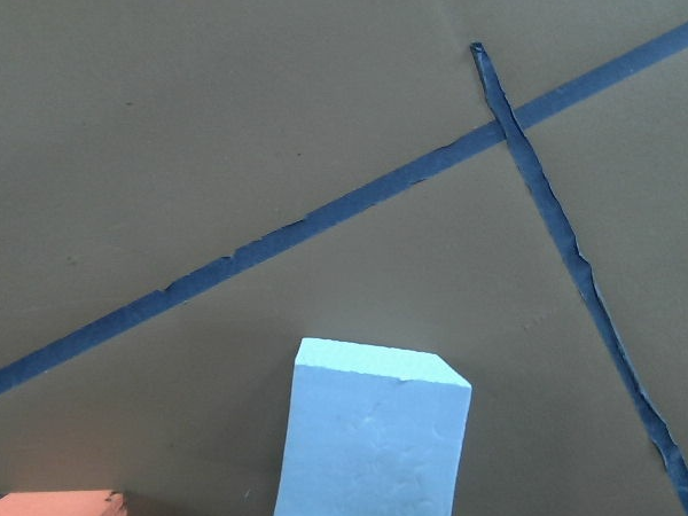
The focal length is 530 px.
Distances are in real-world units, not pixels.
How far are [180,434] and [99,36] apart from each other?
175mm

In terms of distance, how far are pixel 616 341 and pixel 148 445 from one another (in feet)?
0.686

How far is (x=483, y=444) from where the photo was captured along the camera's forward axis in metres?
0.233

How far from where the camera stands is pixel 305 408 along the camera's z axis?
170 mm

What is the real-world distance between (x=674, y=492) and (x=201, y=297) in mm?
226

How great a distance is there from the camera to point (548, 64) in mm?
234

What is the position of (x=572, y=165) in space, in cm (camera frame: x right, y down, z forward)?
(10.0, -4.0, 23.4)

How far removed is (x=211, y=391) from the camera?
23.0 cm

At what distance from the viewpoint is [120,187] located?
9.02 inches

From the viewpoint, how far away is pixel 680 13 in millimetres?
236

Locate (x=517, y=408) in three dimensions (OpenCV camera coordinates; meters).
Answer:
(0.076, 0.066, 0.233)

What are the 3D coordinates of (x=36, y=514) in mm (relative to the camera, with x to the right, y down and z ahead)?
(-119, 99, 203)

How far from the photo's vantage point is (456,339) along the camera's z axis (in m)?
0.233

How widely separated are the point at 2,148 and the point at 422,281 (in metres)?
0.189

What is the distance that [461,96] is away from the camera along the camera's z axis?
233 millimetres

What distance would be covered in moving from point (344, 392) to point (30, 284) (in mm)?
151

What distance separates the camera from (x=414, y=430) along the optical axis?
0.170 metres

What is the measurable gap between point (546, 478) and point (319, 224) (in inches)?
5.90
